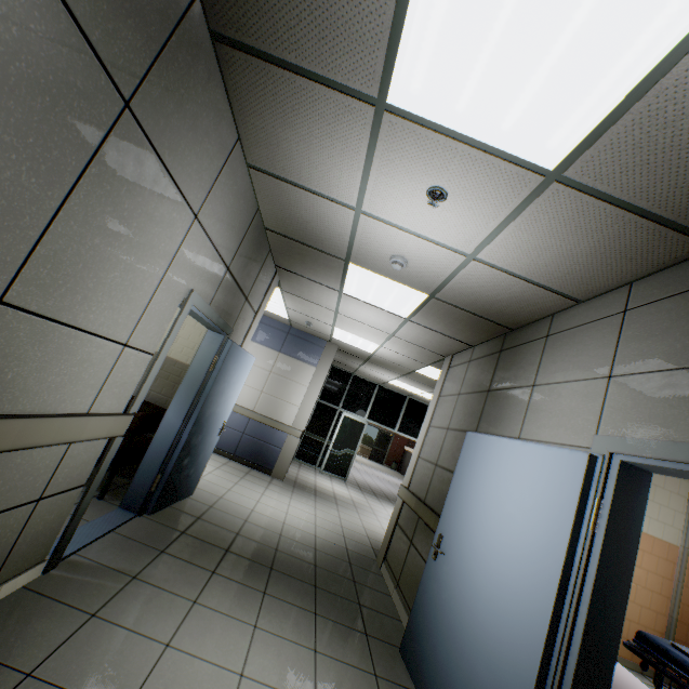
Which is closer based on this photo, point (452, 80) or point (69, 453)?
point (452, 80)

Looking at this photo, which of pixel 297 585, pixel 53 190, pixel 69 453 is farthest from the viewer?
pixel 297 585

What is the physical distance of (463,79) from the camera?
1577 millimetres

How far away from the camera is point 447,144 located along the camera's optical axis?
193 cm

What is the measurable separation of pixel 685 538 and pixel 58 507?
793 cm

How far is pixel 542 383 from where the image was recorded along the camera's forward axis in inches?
117

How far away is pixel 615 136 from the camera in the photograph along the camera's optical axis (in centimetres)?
156

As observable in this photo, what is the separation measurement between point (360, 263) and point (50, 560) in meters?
3.48

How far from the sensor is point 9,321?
4.65ft

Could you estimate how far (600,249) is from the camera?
222cm

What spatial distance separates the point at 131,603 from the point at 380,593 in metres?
2.80

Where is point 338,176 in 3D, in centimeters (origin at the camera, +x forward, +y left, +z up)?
(254, 5, 123)

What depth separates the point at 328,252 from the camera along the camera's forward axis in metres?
3.78

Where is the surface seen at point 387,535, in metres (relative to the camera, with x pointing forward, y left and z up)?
(5.06, -0.63, -2.80)

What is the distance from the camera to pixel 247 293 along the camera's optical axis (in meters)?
4.18

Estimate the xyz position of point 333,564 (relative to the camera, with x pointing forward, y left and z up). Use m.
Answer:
(4.38, 0.14, -2.78)

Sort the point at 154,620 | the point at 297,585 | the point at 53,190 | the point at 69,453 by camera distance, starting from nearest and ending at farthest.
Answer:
the point at 53,190 → the point at 69,453 → the point at 154,620 → the point at 297,585

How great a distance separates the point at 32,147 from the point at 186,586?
10.1 ft

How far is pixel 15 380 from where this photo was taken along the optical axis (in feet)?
5.10

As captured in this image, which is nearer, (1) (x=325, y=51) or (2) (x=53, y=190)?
(2) (x=53, y=190)

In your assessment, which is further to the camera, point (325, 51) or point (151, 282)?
point (151, 282)

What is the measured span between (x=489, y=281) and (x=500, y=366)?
118 centimetres

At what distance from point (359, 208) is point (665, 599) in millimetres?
7165
